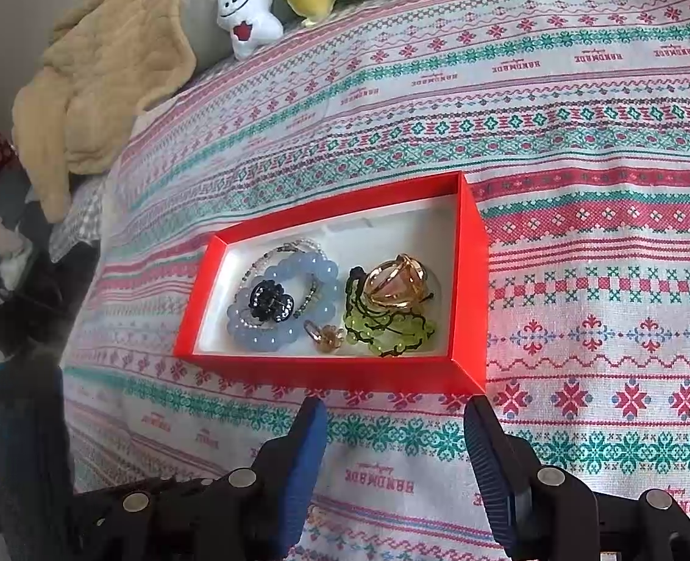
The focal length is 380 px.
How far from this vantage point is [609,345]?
0.440 feet

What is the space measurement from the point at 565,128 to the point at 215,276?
0.835 ft

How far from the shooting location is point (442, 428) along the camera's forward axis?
159 millimetres

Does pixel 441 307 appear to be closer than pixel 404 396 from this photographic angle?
Yes

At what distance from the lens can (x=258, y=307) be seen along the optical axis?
20.9cm

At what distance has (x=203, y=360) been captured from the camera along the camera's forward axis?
0.209m

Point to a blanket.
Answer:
[109,65]

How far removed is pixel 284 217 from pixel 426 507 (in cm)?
17.7

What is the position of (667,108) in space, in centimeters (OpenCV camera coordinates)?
(21.1, -12.6, 16.5)

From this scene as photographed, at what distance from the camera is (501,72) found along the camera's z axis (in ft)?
0.826

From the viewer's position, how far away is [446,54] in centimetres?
28.4

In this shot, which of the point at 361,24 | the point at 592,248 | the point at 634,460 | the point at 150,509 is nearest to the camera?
the point at 150,509

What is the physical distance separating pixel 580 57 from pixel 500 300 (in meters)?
0.219

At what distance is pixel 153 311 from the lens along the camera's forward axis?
0.328 meters

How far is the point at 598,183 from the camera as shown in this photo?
6.69 inches

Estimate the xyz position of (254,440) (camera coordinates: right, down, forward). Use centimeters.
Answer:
(-5.8, 9.7, 21.4)

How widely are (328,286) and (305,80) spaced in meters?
0.292

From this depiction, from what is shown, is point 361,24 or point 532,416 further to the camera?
point 361,24
